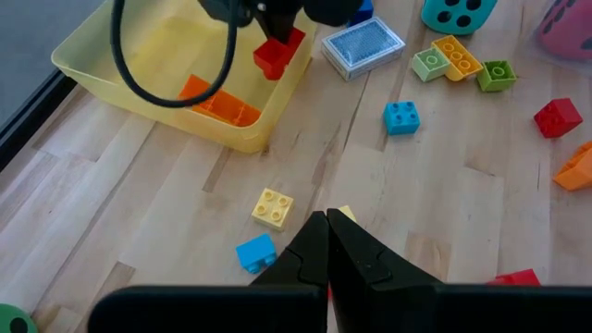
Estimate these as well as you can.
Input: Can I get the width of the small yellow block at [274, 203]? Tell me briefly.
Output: About 0.032 m, judging by the image.
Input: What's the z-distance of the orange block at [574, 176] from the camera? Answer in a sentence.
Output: I'd say 0.303 m.
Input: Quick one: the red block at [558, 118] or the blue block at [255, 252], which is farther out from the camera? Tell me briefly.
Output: Farther: the red block
